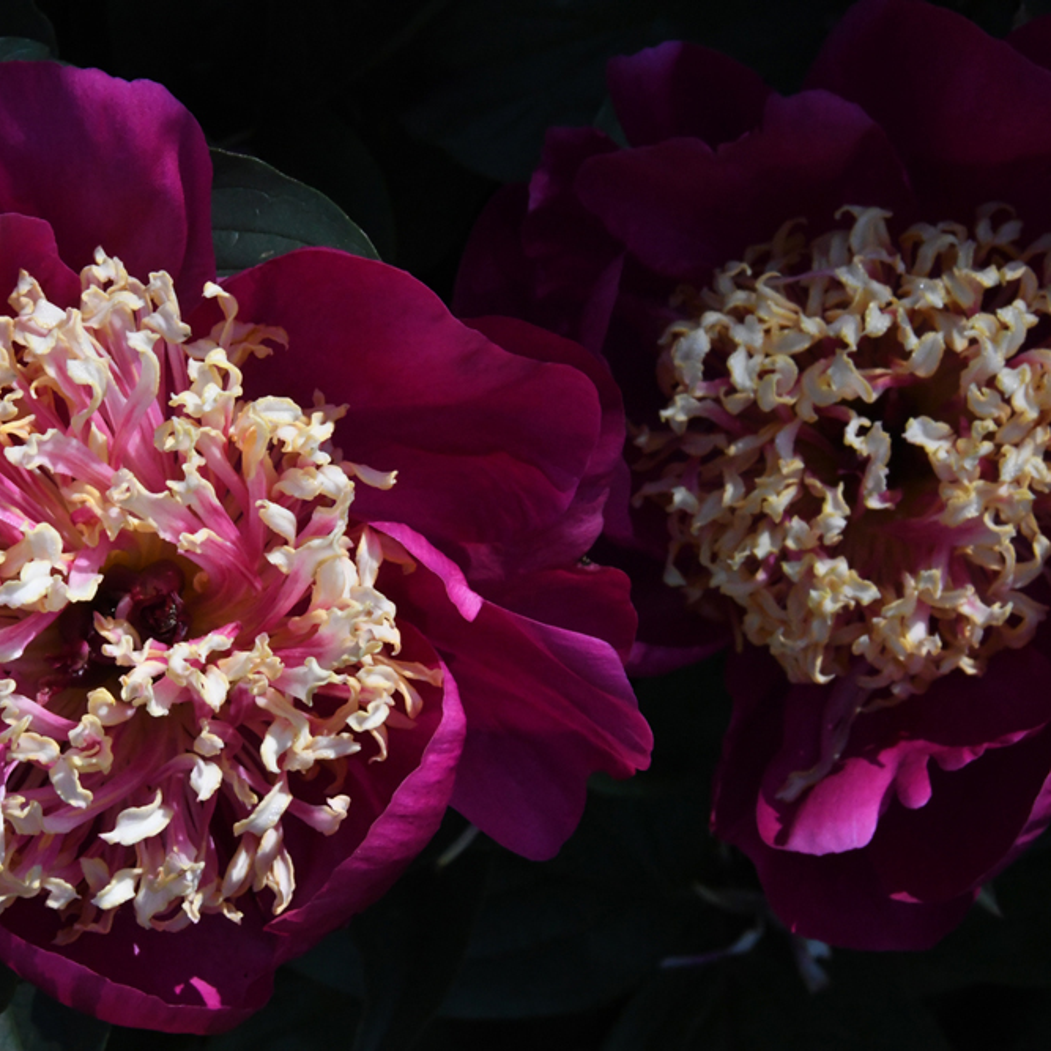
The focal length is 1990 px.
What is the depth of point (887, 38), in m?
0.28
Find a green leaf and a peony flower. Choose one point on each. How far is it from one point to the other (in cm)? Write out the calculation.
Green leaf: at (273, 216), depth ≈ 28.8 cm
Peony flower: at (66, 575), depth ≈ 26.2 cm
Difference across the image ≈ 5.8 cm
Depth difference = 28.8 - 26.2 = 2.6 cm
Total distance = sqrt(difference across the image^2 + depth difference^2) = sqrt(5.8^2 + 2.6^2) = 6.4 cm
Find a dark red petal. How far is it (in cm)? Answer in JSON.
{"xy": [259, 943], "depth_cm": 27.1}
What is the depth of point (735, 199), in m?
0.29
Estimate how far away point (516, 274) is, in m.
0.30
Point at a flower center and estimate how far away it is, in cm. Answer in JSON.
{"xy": [115, 621], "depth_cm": 27.4}
